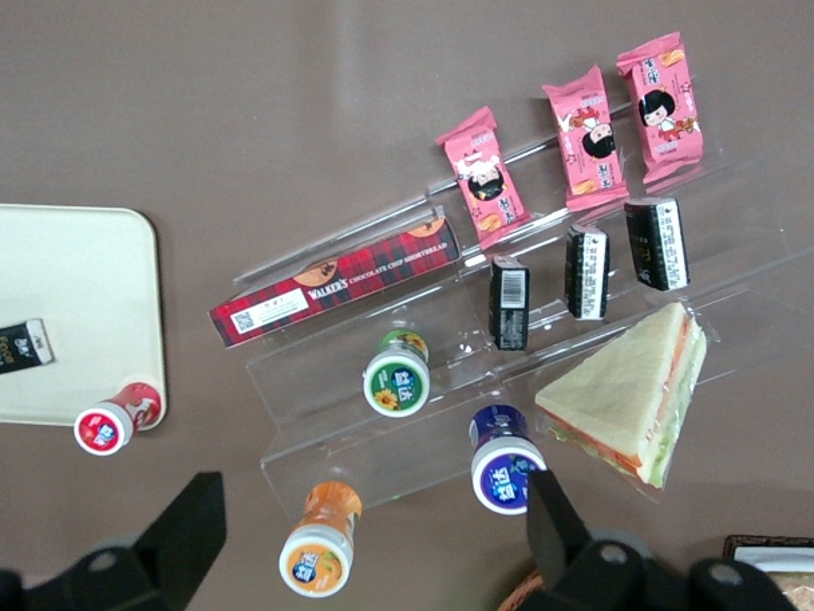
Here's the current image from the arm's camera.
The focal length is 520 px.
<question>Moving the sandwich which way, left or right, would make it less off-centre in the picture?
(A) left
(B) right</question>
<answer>A</answer>
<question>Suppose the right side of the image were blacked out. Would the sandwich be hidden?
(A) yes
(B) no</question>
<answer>A</answer>
